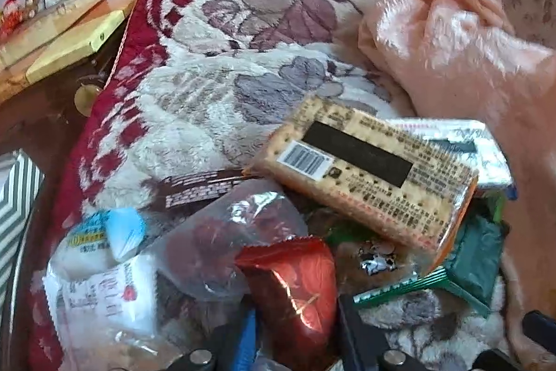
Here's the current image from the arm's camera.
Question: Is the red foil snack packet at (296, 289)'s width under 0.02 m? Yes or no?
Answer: No.

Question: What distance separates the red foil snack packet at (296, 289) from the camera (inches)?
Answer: 3.9 in.

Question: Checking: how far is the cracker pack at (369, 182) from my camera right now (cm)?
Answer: 13.3 cm.

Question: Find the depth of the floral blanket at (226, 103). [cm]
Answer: 22.1 cm.

